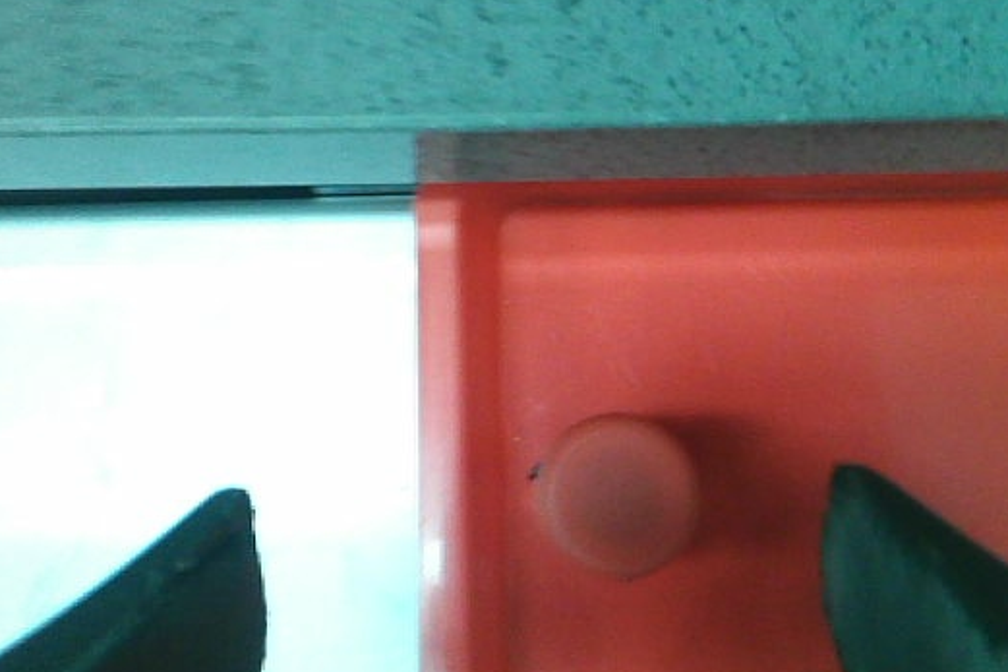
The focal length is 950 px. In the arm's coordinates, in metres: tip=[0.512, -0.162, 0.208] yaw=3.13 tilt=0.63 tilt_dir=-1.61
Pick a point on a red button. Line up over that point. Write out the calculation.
Red button: at (622, 494)
Where the gripper would land: (547, 555)
Error right in the picture ≈ 0.016 m
Error up in the picture ≈ 0.012 m
Picture right, in the arm's axes = (cos(yaw), sin(yaw)) = (cos(3.13), sin(3.13)) = (-1.000, 0.012)
Picture up, in the arm's axes = (-sin(yaw), cos(yaw)) = (-0.012, -1.000)
Move = error right × picture right + error up × picture up = 0.016 × (-1.000, 0.012) + 0.012 × (-0.012, -1.000) = (-0.016, -0.012) m
Goal = tip + move = (0.512, -0.162) + (-0.016, -0.012) = (0.496, -0.174) m
Distance to move = √((-0.016)² + (-0.012)²) = 0.02000 m
Lined up before moving (within 0.02 m)? 0.02000 ≥ 0.02, so no
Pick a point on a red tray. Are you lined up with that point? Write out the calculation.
Red tray: at (457, 432)
Where the gripper would land: (547, 555)
Error right in the picture ≈ -0.024 m
Error up in the picture ≈ 0.032 m
Picture right, in the arm's axes = (cos(yaw), sin(yaw)) = (cos(3.13), sin(3.13)) = (-1.000, 0.012)
Picture up, in the arm's axes = (-sin(yaw), cos(yaw)) = (-0.012, -1.000)
Move = error right × picture right + error up × picture up = -0.024 × (-1.000, 0.012) + 0.032 × (-0.012, -1.000) = (0.024, -0.032) m
Goal = tip + move = (0.512, -0.162) + (0.024, -0.032) = (0.536, -0.194) m
Distance to move = √(0.024² + (-0.032)²) = 0.040 m
Lined up (within 0.02 m)? 0.040 ≥ 0.02, so no
